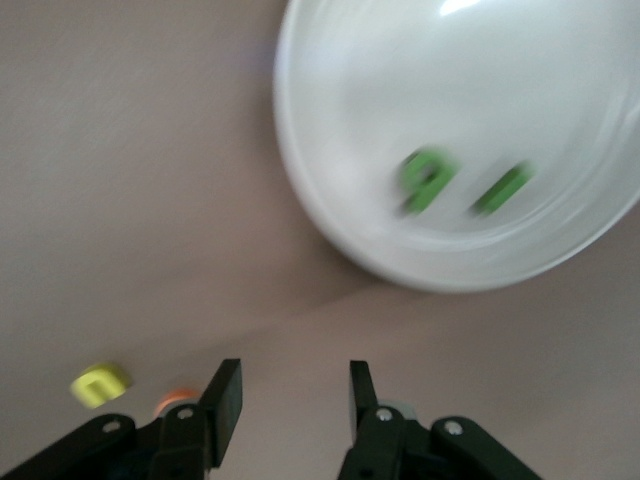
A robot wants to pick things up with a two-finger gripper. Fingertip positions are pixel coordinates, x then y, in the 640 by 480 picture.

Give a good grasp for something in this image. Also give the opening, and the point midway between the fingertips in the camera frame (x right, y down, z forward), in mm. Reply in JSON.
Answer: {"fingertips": [[65, 365], [141, 398]], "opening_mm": 49, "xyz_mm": [-137, 88, 241]}

